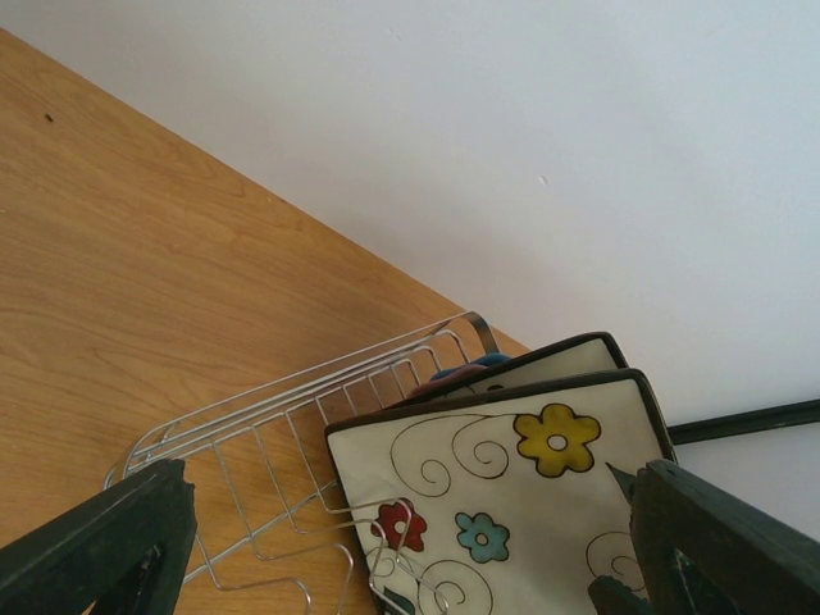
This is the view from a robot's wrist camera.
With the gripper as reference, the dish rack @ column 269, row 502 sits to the left.
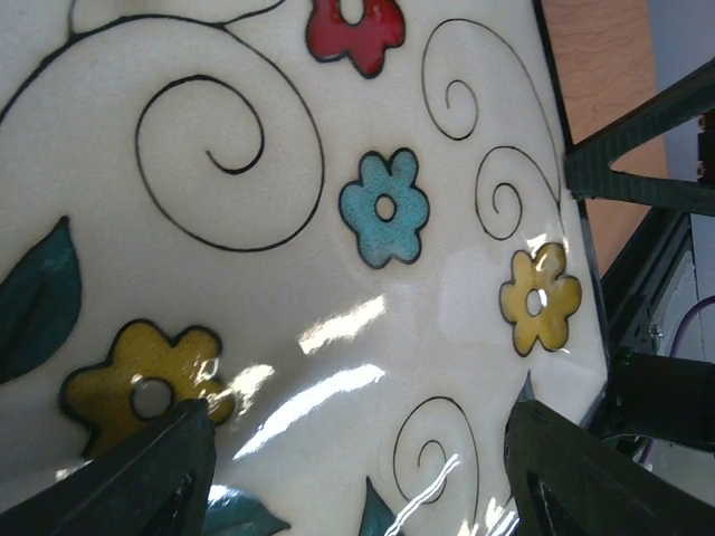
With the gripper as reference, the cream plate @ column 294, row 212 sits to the left.
